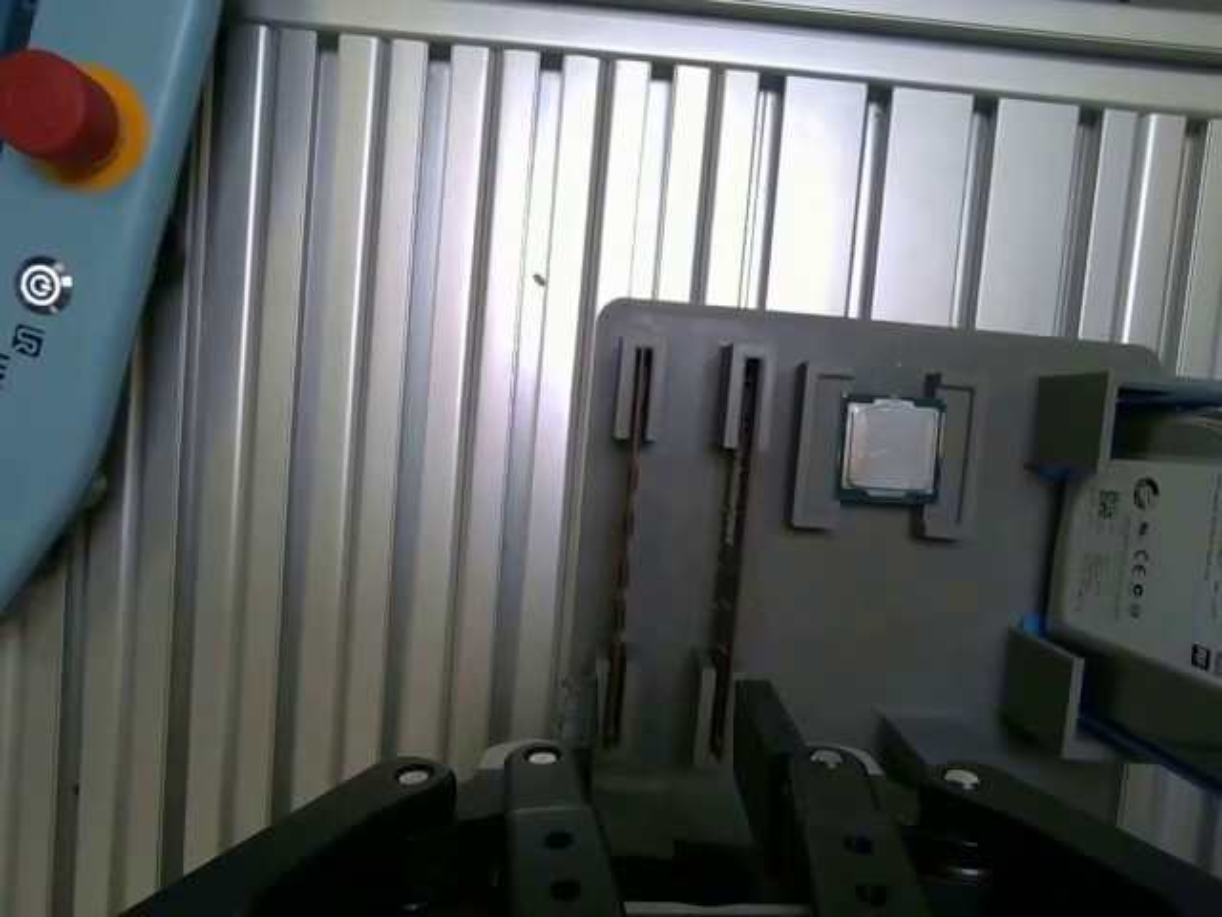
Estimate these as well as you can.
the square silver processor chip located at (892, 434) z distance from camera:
26.0 centimeters
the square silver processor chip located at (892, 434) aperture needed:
3.4 centimeters
